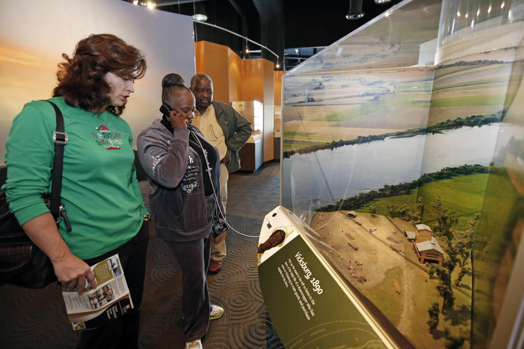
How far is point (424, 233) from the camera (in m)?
0.613
